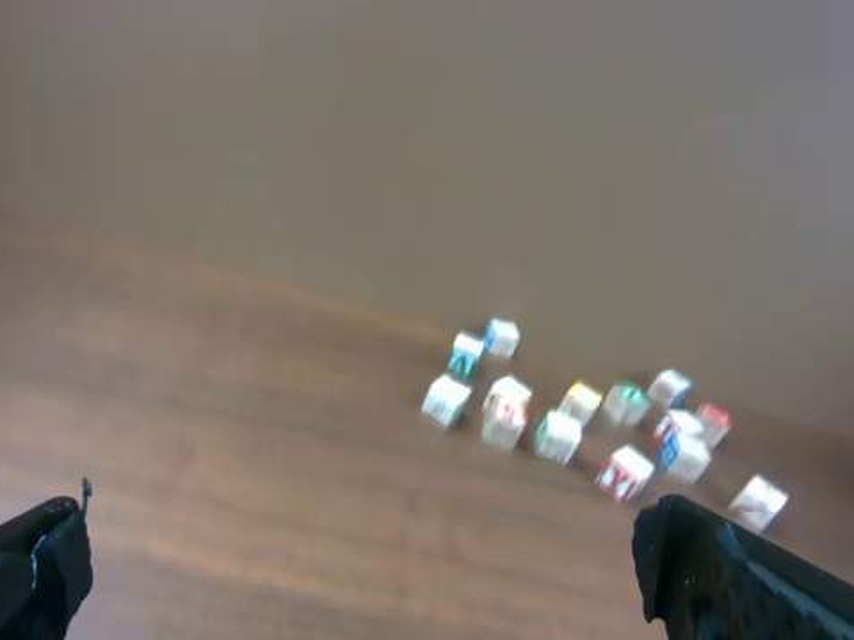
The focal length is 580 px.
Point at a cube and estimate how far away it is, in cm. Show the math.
Pixel: (627, 470)
Edges: (606, 491), (643, 455)
Span in pixels = √((643 - 606)² + (491 - 455)²) = 52 px
Real span ≈ 4.6 cm
Depth = focal length × real span / span in pixels = 580 × 4.6 / 52 = 51.3 cm
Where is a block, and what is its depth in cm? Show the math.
Pixel: (445, 402)
Edges: (435, 420), (456, 381)
Span in pixels = √((456 - 435)² + (420 - 381)²) = 44 px
Real span ≈ 4.1 cm
Depth = focal length × real span / span in pixels = 580 × 4.1 / 44 = 54.0 cm
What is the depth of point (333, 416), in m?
0.50
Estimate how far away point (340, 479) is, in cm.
43.9
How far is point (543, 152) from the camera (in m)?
0.58
